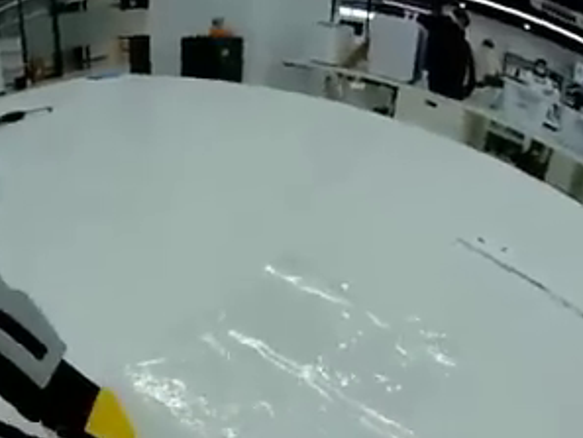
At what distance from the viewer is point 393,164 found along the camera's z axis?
0.693m

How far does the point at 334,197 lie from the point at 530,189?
53.3 centimetres

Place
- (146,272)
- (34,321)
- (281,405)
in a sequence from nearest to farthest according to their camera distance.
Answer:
(34,321) → (281,405) → (146,272)

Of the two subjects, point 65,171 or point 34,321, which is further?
point 65,171

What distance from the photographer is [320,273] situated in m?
0.355

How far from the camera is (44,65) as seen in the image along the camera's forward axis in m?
4.611

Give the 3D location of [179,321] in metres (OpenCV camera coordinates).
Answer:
(-0.079, 0.071, 0.277)

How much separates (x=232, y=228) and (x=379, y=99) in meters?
3.562

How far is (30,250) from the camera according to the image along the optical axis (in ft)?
1.119

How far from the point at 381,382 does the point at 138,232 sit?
0.265m

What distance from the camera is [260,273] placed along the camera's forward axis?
0.343 meters

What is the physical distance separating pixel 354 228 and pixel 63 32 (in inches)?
226.11

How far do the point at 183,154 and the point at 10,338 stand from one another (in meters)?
0.513

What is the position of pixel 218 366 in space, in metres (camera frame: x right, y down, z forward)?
(-0.045, 0.092, 0.243)

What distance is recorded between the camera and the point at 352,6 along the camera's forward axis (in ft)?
15.817

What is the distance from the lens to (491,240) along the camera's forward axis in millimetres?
489

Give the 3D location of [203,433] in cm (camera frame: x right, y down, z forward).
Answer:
(-4.5, 11.4, 19.7)

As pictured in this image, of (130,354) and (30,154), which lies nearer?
(130,354)

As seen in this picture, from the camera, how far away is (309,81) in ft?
8.324

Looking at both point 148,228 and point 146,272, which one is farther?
point 148,228

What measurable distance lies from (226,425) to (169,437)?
0.107 ft

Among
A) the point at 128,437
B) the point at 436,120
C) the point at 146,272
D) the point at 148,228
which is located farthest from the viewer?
the point at 436,120

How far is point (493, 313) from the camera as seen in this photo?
0.347 meters
